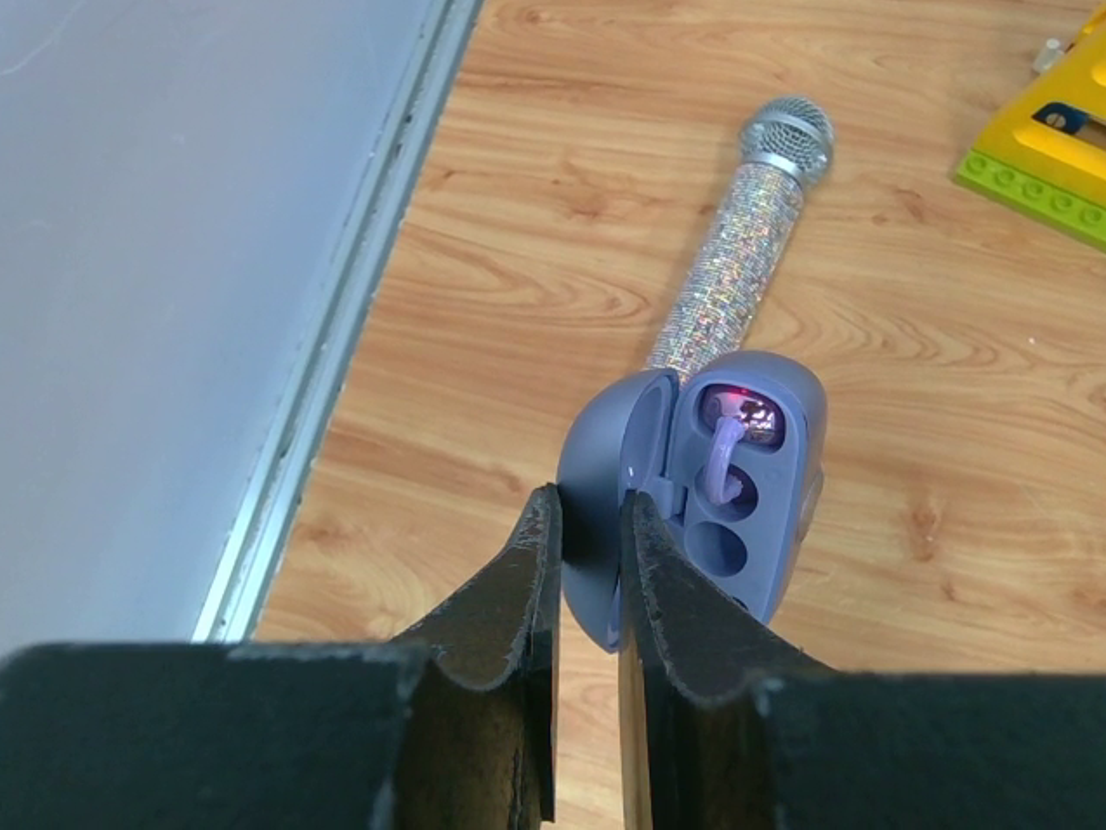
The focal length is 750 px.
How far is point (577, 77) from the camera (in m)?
0.47
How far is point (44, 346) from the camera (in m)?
0.32
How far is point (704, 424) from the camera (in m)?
0.15
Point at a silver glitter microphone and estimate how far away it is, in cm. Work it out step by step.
Location: (790, 131)
Opposite edges: (711, 225), (778, 258)
Size in the image = √((778 - 711)² + (258 - 225)²) = 75 px
Actual size ≈ 3.9 cm
Depth = focal length × actual size / size in the image = 750 × 3.9 / 75 = 39.0 cm
